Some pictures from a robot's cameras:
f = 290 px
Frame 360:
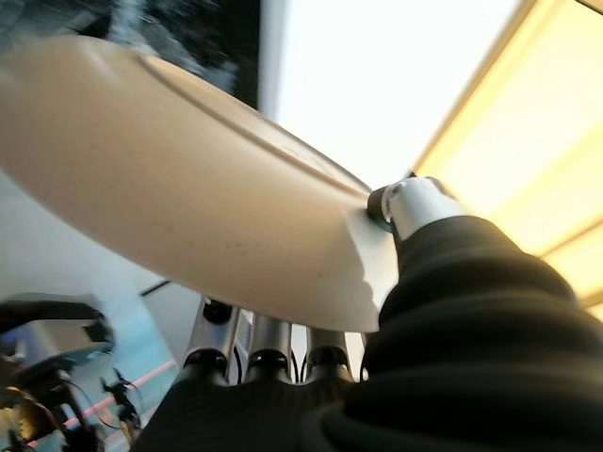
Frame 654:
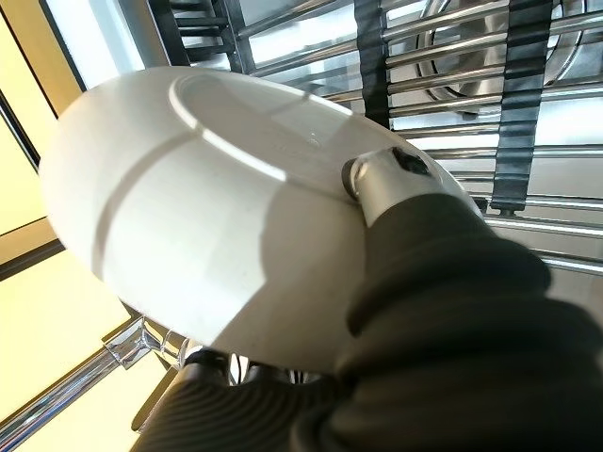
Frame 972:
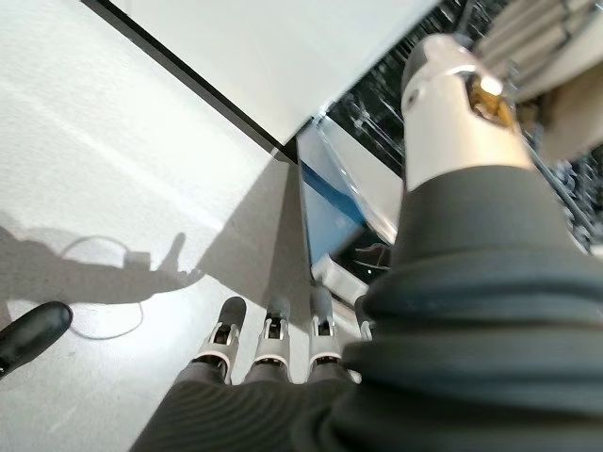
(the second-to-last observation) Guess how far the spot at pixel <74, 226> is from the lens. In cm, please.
8.7

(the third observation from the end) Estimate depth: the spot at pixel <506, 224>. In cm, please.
80.6

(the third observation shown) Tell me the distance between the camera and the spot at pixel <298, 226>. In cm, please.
76.5

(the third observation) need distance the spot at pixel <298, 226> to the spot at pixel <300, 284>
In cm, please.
15.1

